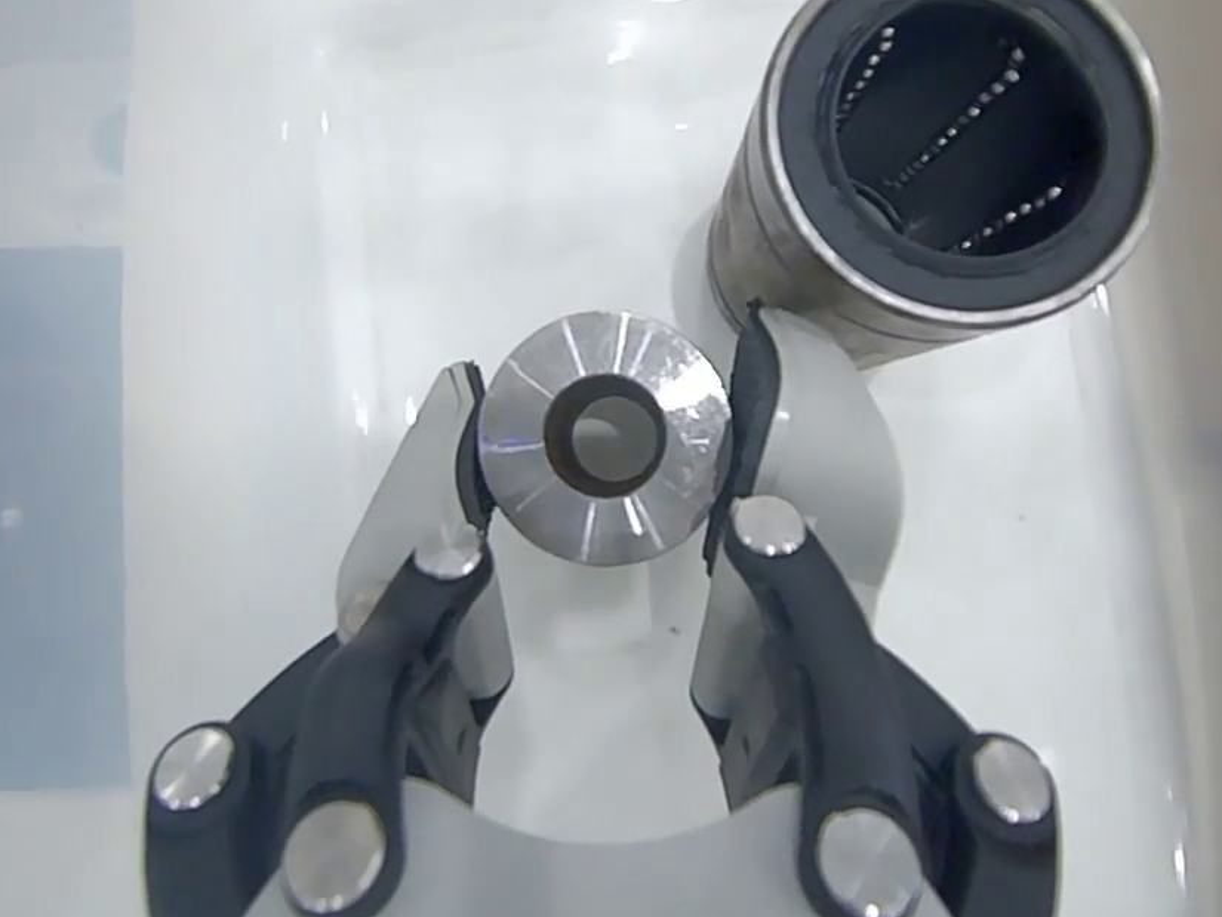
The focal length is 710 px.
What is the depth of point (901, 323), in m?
0.091
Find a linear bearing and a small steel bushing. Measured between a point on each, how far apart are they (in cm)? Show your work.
Linear bearing: pixel (938, 151), depth ≈ 12.0 cm
Small steel bushing: pixel (670, 390), depth ≈ 10.6 cm
Offset in the image plane ≈ 6.2 cm
Depth offset = 12.0 - 10.6 = 1.4 cm
Distance = sqrt(offset in the image plane^2 + depth offset^2) = sqrt(6.2^2 + 1.4^2) = 6.4 cm
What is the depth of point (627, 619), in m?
0.151
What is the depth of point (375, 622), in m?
0.079
